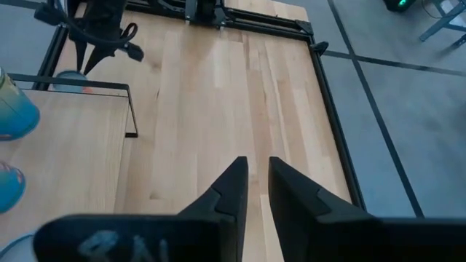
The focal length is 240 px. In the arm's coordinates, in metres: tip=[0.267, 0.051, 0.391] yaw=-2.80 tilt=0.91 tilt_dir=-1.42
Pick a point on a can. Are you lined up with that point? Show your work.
Can: at (20, 115)
Going straight down, the gripper lands at: (188, 242)
Error right in the picture ~ -0.246 m
Error up in the picture ~ 0.130 m
Picture right, in the arm's axes = (cos(yaw), sin(yaw)) = (cos(-2.80), sin(-2.80)) = (-0.942, -0.335)
Picture up, in the arm's axes = (-sin(yaw), cos(yaw)) = (0.335, -0.942)
Move = error right * picture right + error up * picture up = -0.246 * (-0.942, -0.335) + 0.130 * (0.335, -0.942) = (0.275, -0.040) m
Target = tip + move = (0.267, 0.051) + (0.275, -0.040) = (0.542, 0.011) m
Length of the move = sqrt(0.275**2 + (-0.040)**2) = 0.278 m
Lined up (within 0.02 m)? 0.278 >= 0.02, so no
